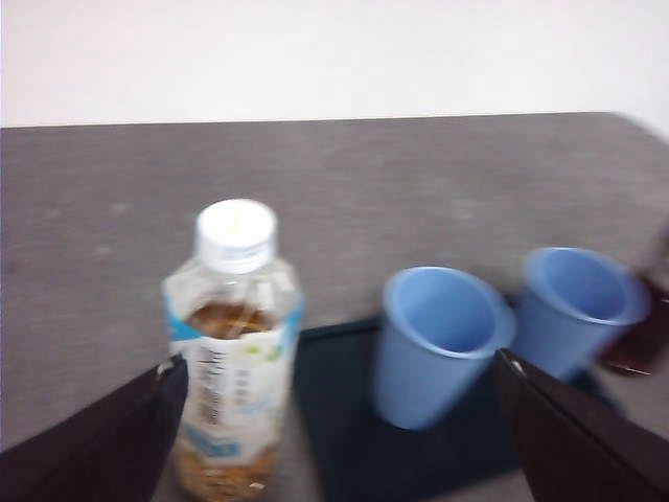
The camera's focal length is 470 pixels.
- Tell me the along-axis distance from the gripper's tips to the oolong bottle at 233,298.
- About 3.2 inches along the axis.
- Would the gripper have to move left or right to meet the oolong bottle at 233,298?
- My answer: left.
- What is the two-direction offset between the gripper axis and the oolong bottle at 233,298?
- Go 1.9 inches left and 0.8 inches down.
